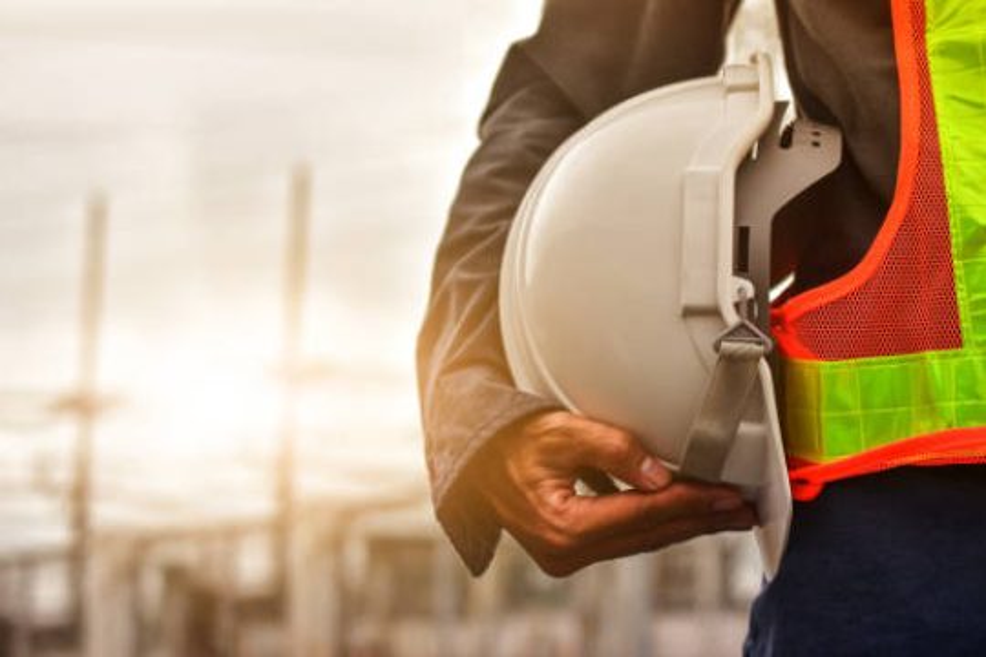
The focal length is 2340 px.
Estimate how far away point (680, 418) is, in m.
1.271
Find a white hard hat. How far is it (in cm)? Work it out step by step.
Position in the image: (665, 278)
Endpoints: (665, 88), (767, 573)
Span in pixels = sqrt((767 - 665)^2 + (573 - 88)^2) = 496 px
Actual span ≈ 27.0 cm
Depth = focal length * actual span / span in pixels = 2340 * 27.0 / 496 = 127.4 cm
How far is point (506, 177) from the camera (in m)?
1.412
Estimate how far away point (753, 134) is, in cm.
125.0
